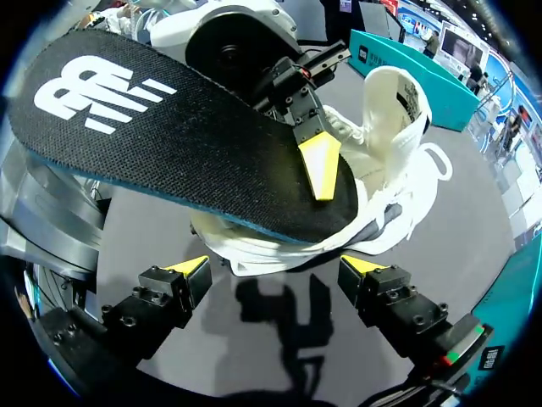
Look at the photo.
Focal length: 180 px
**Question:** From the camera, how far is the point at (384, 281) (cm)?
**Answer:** Estimated at 6.1 cm.

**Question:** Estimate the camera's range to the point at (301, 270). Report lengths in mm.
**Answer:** Its depth is about 177 mm.

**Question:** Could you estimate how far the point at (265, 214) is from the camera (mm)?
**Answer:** 72 mm.

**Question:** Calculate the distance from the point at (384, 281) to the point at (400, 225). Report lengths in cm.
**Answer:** Around 11.5 cm.

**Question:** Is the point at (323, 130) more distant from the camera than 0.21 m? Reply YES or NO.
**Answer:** NO.

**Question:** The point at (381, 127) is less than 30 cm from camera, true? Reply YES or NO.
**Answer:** YES.

